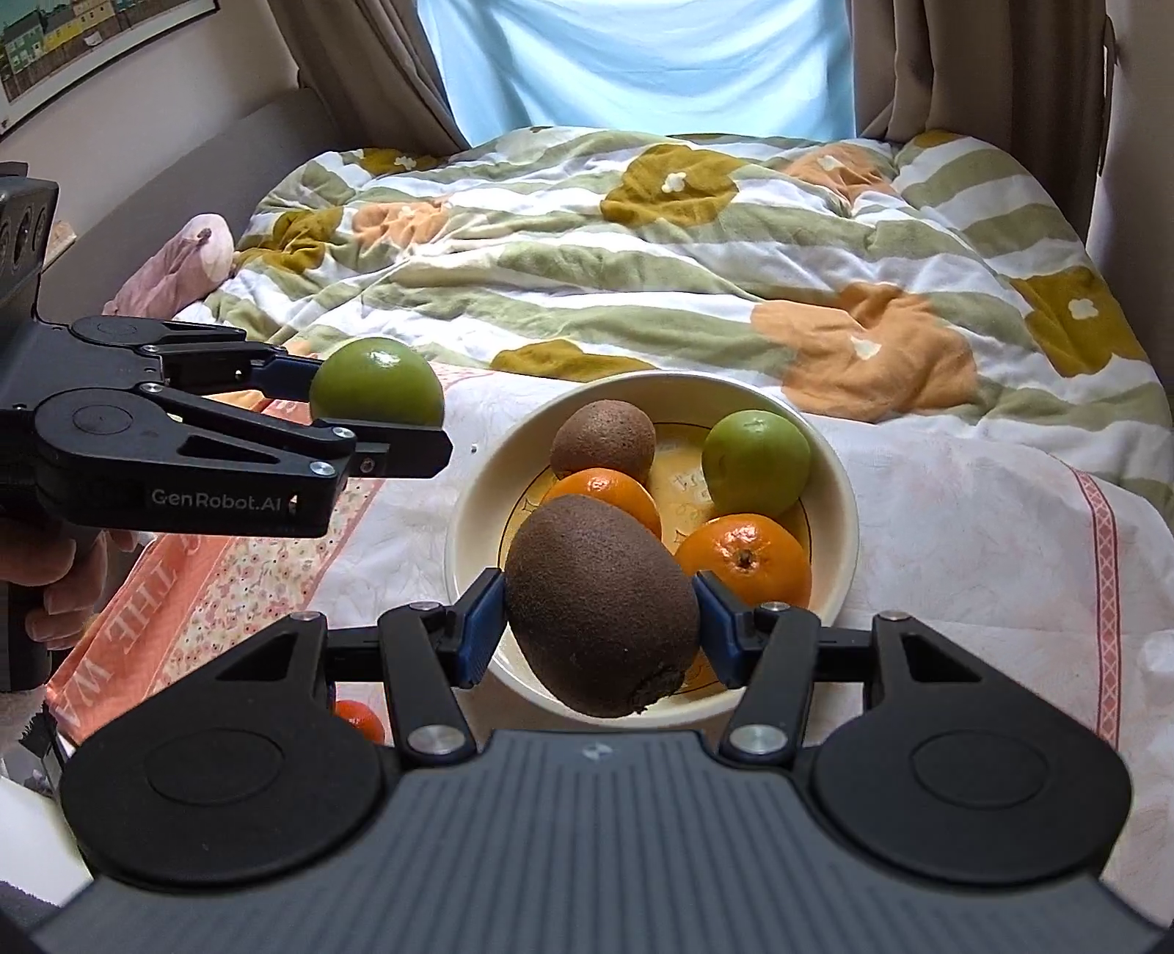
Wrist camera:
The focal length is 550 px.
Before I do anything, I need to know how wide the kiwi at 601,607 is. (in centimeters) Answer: About 4.3 cm
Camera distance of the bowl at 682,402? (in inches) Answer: About 12.7 in
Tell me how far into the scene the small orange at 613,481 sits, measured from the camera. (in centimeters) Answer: About 24.6 cm
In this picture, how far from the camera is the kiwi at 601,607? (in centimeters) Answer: About 11.6 cm
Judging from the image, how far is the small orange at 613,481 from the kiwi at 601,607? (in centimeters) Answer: About 13.2 cm
